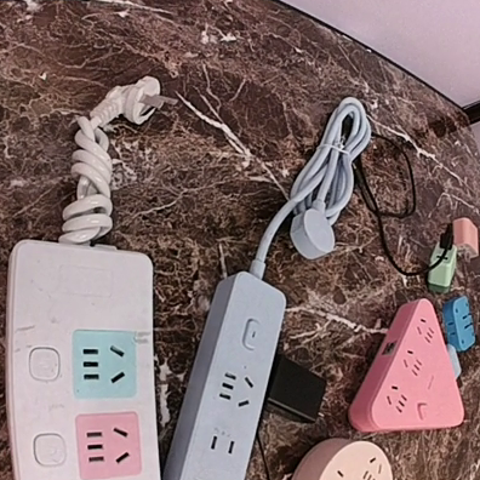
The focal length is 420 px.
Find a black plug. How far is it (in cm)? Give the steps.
Position in the image: (296, 387)
Edges: (281, 413), (306, 368)
Apparent span = √((306 − 281)² + (413 − 368)²) = 51 px
True span ≈ 3.7 cm
Depth = focal length × true span / apparent span = 420 × 3.7 / 51 = 30.5 cm
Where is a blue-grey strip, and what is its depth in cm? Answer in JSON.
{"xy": [222, 412], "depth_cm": 23.7}
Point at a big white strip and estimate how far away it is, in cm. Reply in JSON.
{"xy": [80, 412], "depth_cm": 18.2}
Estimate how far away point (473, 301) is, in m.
0.554
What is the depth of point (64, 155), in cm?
22.7
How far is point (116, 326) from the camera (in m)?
0.203
